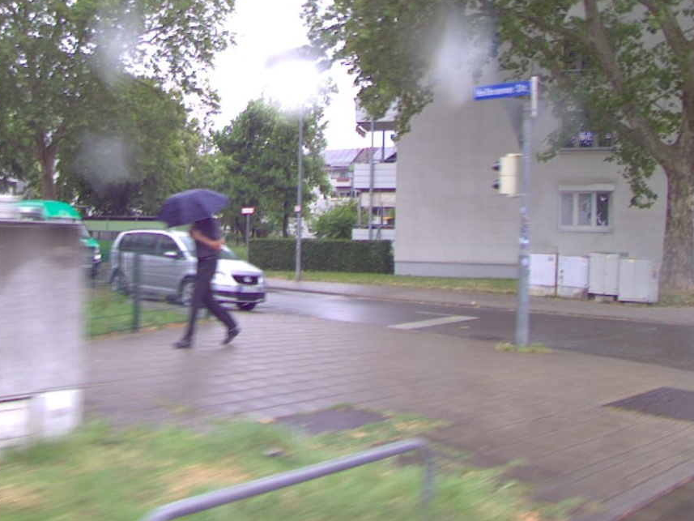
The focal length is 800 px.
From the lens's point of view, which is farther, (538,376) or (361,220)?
(361,220)

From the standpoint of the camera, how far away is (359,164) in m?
33.9

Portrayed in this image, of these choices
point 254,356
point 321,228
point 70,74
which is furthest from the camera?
point 321,228

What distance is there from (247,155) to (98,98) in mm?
26505

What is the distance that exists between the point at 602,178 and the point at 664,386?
2203cm

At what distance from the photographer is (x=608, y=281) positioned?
21.3 m

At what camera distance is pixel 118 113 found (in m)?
36.0

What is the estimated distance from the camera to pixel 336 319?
15323 millimetres

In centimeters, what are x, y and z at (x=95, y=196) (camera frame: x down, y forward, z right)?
(-427, 5382, -1736)

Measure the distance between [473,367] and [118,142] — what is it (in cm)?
2893

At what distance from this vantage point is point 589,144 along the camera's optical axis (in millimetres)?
30096

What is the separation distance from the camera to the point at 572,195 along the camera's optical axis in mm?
30393

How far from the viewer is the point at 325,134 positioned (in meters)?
70.1

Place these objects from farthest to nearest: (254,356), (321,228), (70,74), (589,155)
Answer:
(321,228) > (70,74) > (589,155) > (254,356)

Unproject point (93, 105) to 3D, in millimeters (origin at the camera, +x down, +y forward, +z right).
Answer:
(-6926, 35801, -11712)

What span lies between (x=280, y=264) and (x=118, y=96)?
10754 millimetres

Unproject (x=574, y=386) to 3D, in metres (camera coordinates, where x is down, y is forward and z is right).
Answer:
(1.22, 8.83, 2.24)

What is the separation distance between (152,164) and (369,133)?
16.1m

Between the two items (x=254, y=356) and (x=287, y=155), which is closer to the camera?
(x=254, y=356)

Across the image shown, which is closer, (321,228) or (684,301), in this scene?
(684,301)

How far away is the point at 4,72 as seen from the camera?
32858 millimetres

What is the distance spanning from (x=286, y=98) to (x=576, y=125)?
2002 inches

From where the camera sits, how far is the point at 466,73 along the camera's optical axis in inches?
1208
